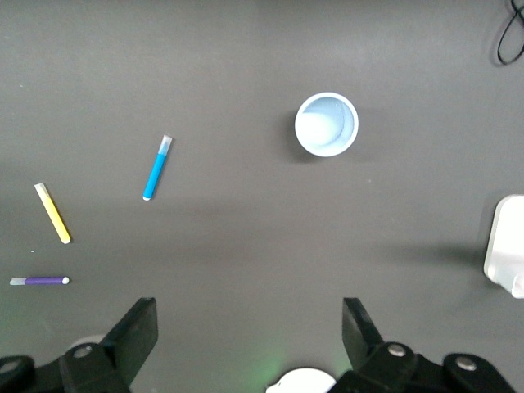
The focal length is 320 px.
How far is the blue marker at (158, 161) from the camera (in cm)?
62.6
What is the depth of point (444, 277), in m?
0.610
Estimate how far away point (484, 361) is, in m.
0.095
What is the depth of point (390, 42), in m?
0.504
